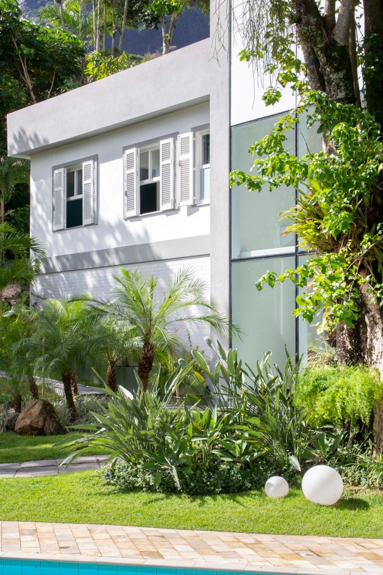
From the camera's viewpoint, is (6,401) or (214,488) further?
(6,401)

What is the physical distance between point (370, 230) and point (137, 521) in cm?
360

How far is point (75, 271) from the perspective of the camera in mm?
18250

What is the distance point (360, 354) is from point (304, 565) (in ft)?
10.6

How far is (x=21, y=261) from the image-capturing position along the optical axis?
59.4ft

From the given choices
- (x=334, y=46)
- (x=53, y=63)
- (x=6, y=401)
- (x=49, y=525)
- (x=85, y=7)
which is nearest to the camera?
(x=49, y=525)

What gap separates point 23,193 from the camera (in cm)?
2771

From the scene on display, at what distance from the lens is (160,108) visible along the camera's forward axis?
15.5 m

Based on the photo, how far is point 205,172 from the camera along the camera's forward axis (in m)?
15.3

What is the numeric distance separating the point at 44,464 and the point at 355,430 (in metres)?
3.74

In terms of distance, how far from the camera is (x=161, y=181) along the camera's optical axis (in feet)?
52.7

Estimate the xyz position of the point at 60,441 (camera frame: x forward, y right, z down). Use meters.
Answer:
(10.40, -1.77, 2.08)

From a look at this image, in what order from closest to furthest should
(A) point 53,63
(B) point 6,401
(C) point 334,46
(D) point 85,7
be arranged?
(C) point 334,46
(B) point 6,401
(A) point 53,63
(D) point 85,7

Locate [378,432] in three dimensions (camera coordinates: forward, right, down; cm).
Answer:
(788, 187, 145)

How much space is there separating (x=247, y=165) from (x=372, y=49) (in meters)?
4.69

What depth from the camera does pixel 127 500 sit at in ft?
24.5

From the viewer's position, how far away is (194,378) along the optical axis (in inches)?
350

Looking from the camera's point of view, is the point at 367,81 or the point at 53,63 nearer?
the point at 367,81

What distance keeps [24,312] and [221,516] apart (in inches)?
286

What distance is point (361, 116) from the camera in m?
7.68

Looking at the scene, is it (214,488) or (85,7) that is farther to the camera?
(85,7)

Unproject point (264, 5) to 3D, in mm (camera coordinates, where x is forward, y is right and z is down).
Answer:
(8639, 796, -3069)

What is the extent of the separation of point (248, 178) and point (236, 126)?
579 centimetres
